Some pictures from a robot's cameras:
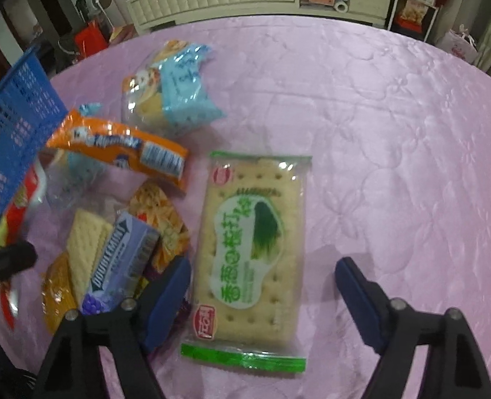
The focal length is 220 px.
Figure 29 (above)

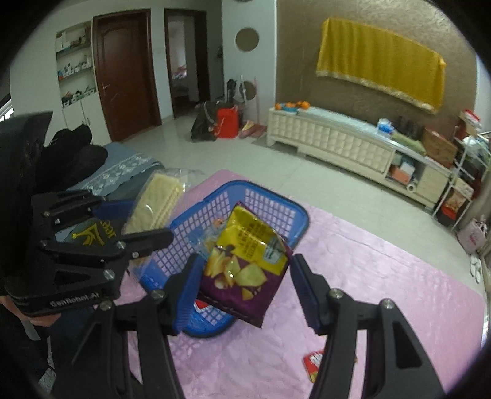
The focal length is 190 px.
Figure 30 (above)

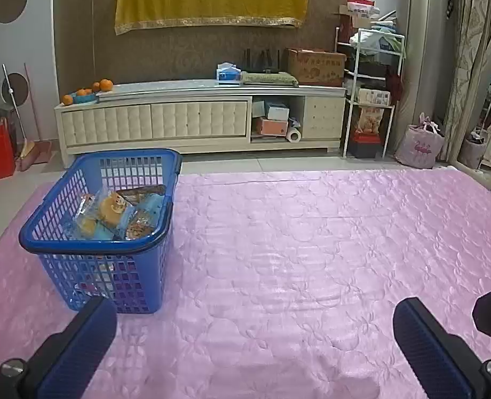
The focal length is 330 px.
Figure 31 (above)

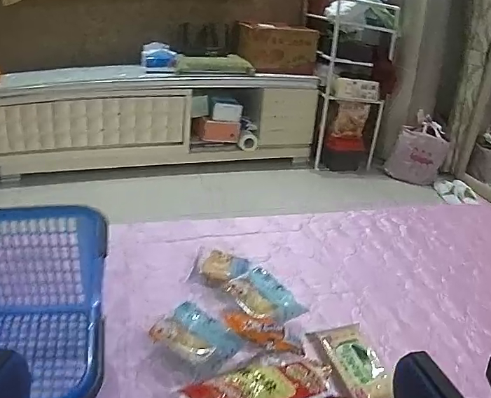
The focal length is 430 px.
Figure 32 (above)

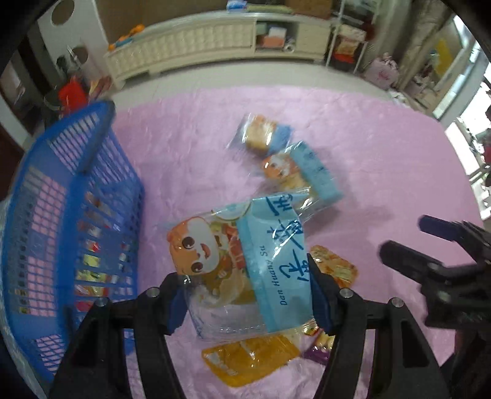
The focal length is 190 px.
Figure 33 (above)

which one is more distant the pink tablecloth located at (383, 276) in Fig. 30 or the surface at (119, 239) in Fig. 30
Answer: the pink tablecloth located at (383, 276) in Fig. 30
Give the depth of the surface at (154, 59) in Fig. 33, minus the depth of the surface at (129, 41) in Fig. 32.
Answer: -91.9 cm
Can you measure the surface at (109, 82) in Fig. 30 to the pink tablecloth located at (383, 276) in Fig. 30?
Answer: around 300.8 cm
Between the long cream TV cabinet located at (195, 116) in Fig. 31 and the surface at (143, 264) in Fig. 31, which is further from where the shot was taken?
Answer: the long cream TV cabinet located at (195, 116) in Fig. 31
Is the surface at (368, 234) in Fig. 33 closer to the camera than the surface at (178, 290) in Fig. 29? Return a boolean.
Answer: false
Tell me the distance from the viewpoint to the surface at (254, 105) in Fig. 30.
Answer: around 188.6 cm
